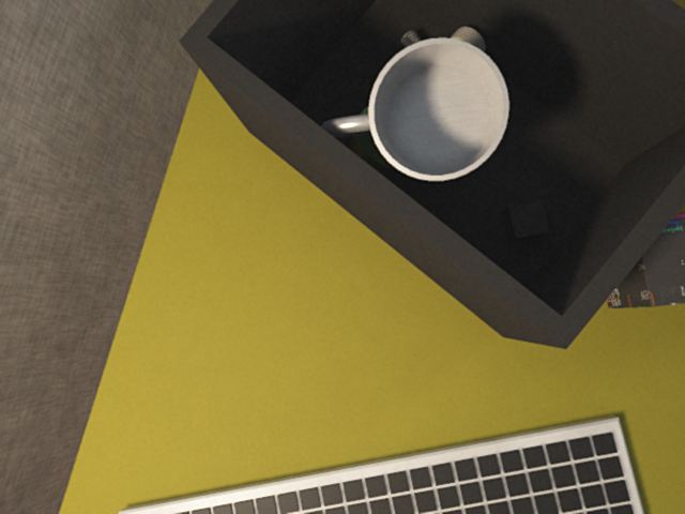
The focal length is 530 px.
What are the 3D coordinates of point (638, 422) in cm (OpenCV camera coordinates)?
(24.9, 13.9, 44.8)

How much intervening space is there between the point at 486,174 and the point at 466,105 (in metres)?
0.12

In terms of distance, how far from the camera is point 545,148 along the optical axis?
0.48m

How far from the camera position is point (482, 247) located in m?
0.47

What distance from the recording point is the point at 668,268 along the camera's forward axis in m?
0.39

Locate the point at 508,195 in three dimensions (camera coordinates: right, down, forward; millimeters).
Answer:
(149, -55, 475)

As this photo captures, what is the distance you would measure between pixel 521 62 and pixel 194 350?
0.38 metres

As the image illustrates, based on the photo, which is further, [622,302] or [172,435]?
[172,435]

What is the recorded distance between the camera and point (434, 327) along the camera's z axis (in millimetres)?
472

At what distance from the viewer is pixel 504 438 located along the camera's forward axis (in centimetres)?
44.6

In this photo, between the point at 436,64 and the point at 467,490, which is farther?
the point at 467,490

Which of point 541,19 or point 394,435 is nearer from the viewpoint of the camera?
point 541,19

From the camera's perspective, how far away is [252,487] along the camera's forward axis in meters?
0.46

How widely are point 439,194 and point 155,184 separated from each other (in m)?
0.73

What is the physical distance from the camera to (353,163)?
1.049 feet

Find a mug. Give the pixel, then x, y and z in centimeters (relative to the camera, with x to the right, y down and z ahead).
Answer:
(434, 109), at (6.6, -10.6, 38.2)

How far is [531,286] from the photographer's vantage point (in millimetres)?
442

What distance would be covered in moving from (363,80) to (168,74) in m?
0.62
